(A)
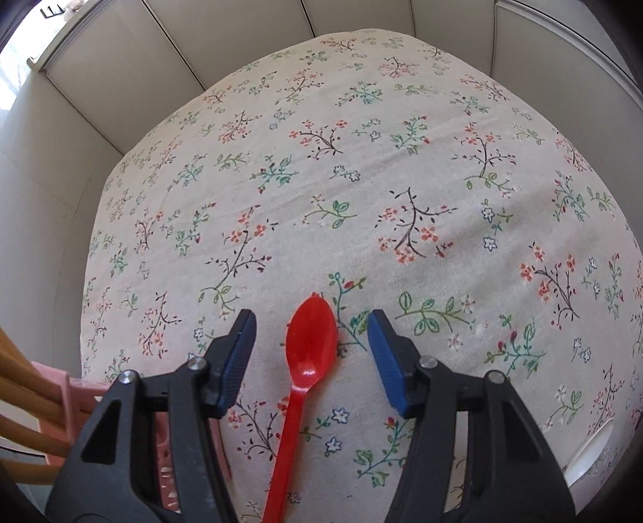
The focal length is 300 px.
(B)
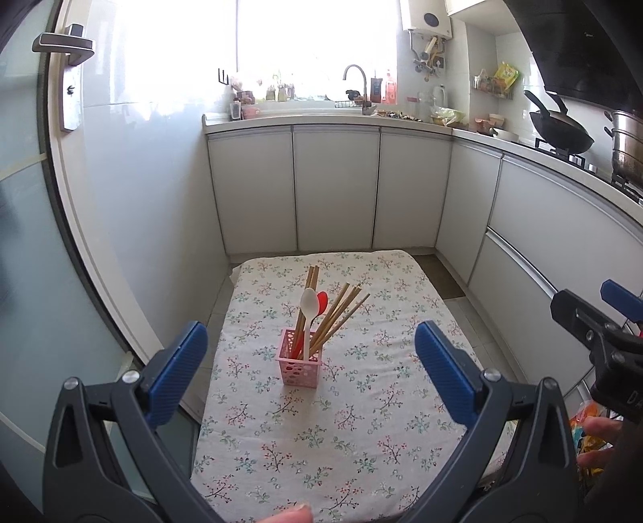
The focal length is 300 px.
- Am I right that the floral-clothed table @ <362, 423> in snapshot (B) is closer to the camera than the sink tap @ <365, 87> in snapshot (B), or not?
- yes
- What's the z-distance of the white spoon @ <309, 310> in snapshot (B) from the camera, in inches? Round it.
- 16 inches, roughly.
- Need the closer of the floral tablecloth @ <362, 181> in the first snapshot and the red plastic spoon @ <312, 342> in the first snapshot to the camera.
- Going with the red plastic spoon.
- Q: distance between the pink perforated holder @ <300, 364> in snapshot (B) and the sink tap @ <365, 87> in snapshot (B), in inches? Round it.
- My estimate is 56 inches.
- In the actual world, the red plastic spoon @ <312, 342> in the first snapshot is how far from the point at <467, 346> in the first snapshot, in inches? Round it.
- They're about 3 inches apart.
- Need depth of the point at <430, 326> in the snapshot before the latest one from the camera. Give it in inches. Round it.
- The depth is 4 inches.
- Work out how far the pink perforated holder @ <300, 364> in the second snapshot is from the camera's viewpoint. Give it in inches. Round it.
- It's about 15 inches away.
